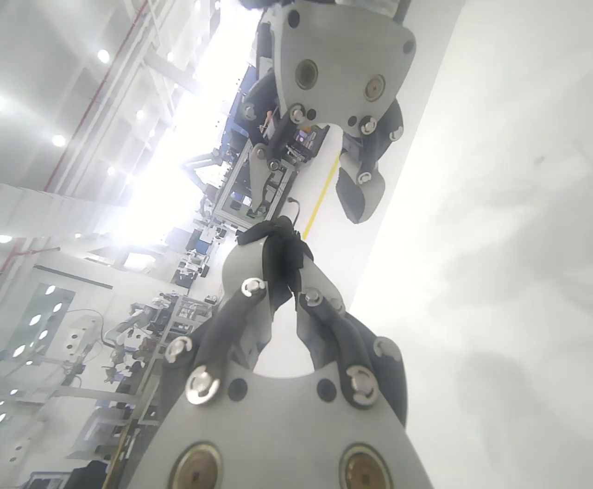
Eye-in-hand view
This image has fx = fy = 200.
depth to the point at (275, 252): 12 cm
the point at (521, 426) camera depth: 16 cm
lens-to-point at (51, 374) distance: 302 cm
